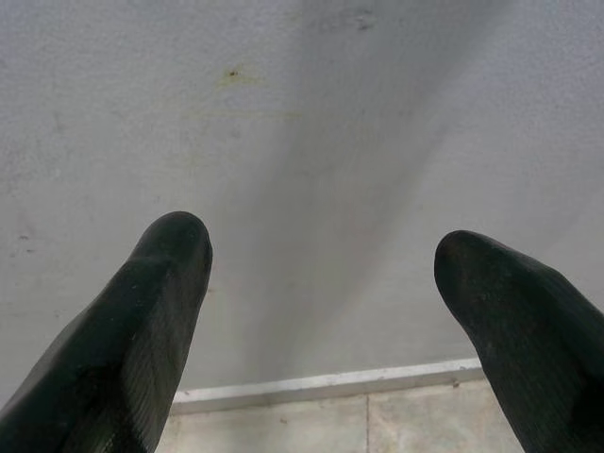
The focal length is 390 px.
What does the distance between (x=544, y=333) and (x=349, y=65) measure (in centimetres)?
20.9

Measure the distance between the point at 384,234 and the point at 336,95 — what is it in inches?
6.25

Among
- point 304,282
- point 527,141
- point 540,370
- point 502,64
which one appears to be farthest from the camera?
point 304,282

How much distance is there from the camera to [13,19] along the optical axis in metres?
0.20

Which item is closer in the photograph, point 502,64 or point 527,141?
point 502,64

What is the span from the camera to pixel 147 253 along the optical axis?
0.254 ft

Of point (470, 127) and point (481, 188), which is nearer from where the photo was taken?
point (470, 127)

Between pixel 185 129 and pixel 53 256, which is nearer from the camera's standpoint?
pixel 185 129

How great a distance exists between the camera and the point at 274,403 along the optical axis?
0.73 m

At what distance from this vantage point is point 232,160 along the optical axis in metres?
0.28

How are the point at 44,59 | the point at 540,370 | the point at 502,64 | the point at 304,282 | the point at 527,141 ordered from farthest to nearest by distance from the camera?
the point at 304,282 → the point at 527,141 → the point at 502,64 → the point at 44,59 → the point at 540,370

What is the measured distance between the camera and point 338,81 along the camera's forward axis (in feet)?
0.80

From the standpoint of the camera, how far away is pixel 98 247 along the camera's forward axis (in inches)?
13.27

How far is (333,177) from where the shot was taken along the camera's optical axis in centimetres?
30.5

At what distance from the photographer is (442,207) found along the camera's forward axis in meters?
0.34

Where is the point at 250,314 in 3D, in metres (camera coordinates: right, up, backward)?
(-0.067, -0.106, -0.463)

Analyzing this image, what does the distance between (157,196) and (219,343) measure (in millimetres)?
287

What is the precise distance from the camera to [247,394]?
2.244ft

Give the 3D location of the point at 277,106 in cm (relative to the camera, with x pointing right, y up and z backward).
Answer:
(-1.8, 7.9, -25.3)

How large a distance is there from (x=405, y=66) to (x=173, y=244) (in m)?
0.21

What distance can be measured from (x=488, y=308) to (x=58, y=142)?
0.901 ft

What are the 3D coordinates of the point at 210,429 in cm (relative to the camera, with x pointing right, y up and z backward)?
(-17.8, -38.1, -71.8)

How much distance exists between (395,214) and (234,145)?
0.16m
